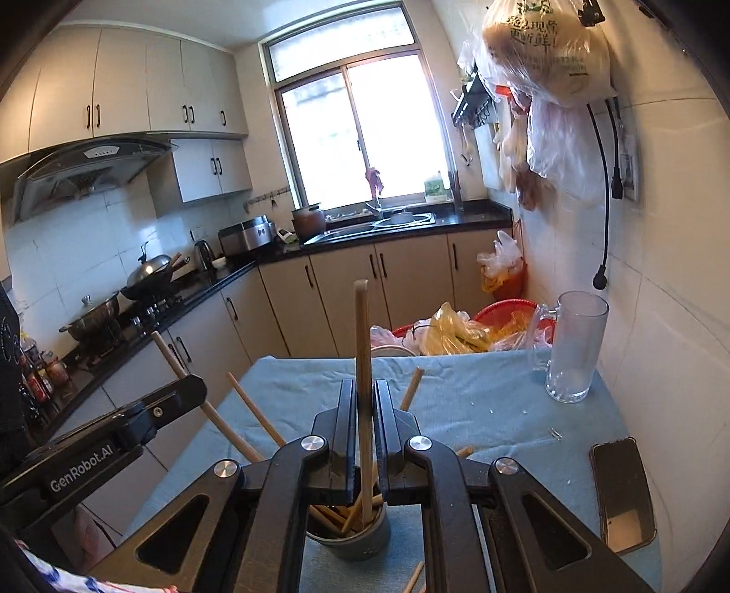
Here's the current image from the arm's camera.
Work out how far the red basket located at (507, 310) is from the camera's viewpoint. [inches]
around 32.2 inches
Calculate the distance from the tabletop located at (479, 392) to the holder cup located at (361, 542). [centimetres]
around 29.9 centimetres
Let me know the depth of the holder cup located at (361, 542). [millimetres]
around 183 millimetres
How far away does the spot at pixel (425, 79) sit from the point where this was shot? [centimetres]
around 132.4 centimetres
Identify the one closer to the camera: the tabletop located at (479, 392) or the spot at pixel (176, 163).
the tabletop located at (479, 392)
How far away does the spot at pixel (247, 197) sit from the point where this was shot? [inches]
around 76.8 inches
